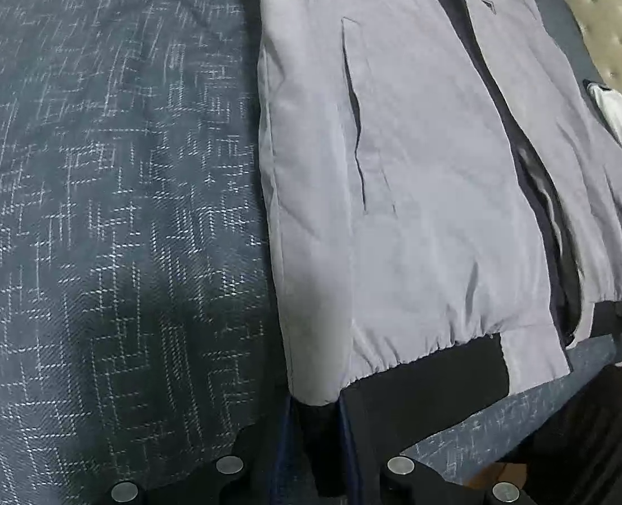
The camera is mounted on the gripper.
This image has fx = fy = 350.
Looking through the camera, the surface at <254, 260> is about 13.9 centimetres away.
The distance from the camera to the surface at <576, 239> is 25.6 centimetres.
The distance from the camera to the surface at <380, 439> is 7.9 centimetres.
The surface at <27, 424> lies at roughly 8.3 centimetres from the camera.
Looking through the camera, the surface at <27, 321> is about 9.3 centimetres away.
